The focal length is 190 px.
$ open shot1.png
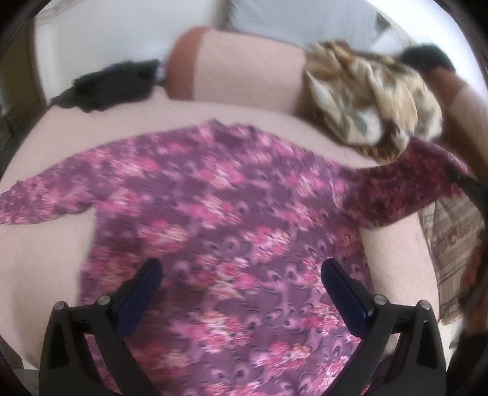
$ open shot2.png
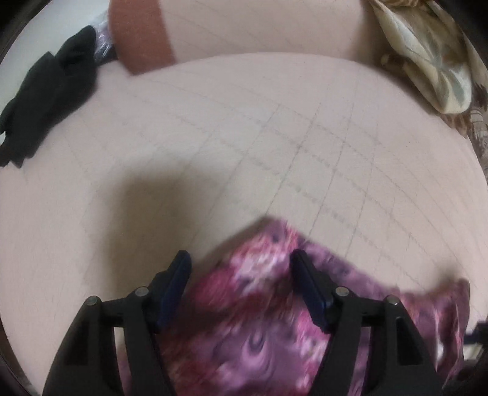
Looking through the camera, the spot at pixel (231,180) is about 15.5cm away.
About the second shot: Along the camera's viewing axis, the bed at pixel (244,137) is 17.1cm out.
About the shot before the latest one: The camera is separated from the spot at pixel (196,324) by 17.4cm.
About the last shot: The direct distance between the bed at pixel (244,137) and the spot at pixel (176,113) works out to 8.5cm.
